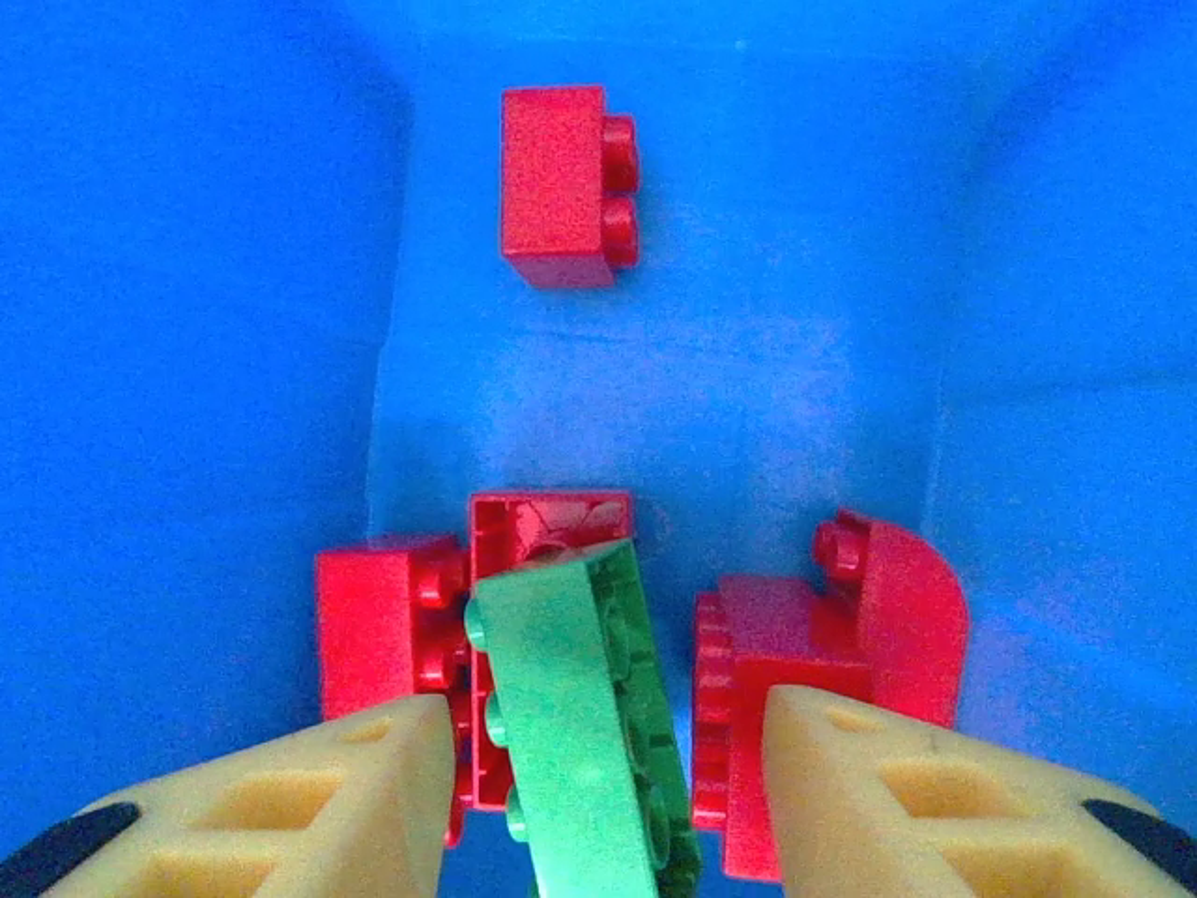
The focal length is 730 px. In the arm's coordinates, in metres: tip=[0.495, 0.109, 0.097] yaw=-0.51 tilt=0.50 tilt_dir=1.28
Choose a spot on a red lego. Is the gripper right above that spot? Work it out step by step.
Red lego: pixel (571, 167)
Going straight down, the gripper lands at: (622, 689)
Error right in the image ≈ -0.009 m
Error up in the image ≈ 0.090 m
Image right, in the arm's axes = (cos(yaw), sin(yaw)) = (cos(-0.51), sin(-0.51)) = (0.873, -0.488)
Image up, in the arm's axes = (-sin(yaw), cos(yaw)) = (0.488, 0.873)
Move = error right × image right + error up × image up = -0.009 × (0.873, -0.488) + 0.090 × (0.488, 0.873) = (0.036, 0.083) m
New position = tip + move = (0.495, 0.109) + (0.036, 0.083) = (0.531, 0.192) m
Length of the move = √(0.036² + 0.083²) = 0.090 m
Lined up (within 0.02 m)? 0.090 ≥ 0.02, so no
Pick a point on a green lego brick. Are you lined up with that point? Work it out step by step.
Green lego brick: pixel (580, 715)
Going straight down, the gripper lands at: (622, 689)
Error right in the image ≈ -0.006 m
Error up in the image ≈ -0.003 m
Image right, in the arm's axes = (cos(yaw), sin(yaw)) = (cos(-0.51), sin(-0.51)) = (0.873, -0.488)
Image up, in the arm's axes = (-sin(yaw), cos(yaw)) = (0.488, 0.873)
Move = error right × image right + error up × image up = -0.006 × (0.873, -0.488) + (-0.003) × (0.488, 0.873) = (-0.007, 0.000) m
New position = tip + move = (0.495, 0.109) + (-0.007, 0.000) = (0.488, 0.109) m
Length of the move = √((-0.007)² + 0.000²) = 0.007 m
Lined up (within 0.02 m)? 0.007 < 0.02, so yes
